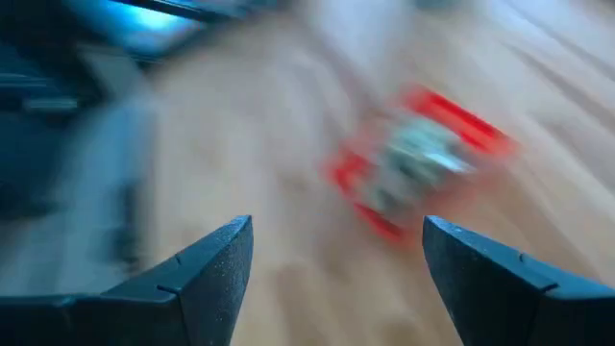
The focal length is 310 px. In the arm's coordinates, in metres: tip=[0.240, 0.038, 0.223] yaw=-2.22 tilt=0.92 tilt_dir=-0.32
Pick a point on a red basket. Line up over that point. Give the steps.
Red basket: pixel (459, 119)
Spot straight below the gripper: (419, 300)
Offset right in the picture ≈ 0.069 m
Offset up in the picture ≈ 0.165 m
Picture right, in the arm's axes = (cos(yaw), sin(yaw)) = (cos(-2.22), sin(-2.22)) = (-0.605, -0.797)
Picture up, in the arm's axes = (-sin(yaw), cos(yaw)) = (0.797, -0.605)
Move = offset right × picture right + offset up × picture up = 0.069 × (-0.605, -0.797) + 0.165 × (0.797, -0.605) = (0.090, -0.155) m
Target = tip + move = (0.240, 0.038) + (0.090, -0.155) = (0.330, -0.117) m
Length of the move = √(0.090² + (-0.155)²) = 0.179 m
Lined up before moving (within 0.02 m)? 0.179 ≥ 0.02, so no
